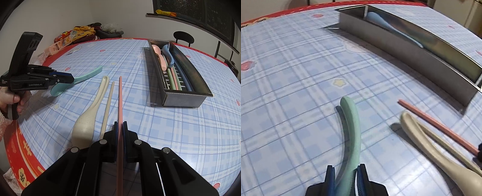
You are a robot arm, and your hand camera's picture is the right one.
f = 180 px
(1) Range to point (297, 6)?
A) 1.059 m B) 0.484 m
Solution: A)
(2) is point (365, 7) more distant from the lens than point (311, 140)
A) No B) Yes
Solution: B)
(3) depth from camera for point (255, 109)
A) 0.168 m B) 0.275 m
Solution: A)
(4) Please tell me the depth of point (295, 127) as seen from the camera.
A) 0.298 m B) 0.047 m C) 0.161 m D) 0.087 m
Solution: C)
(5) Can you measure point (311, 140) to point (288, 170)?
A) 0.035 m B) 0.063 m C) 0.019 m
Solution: A)
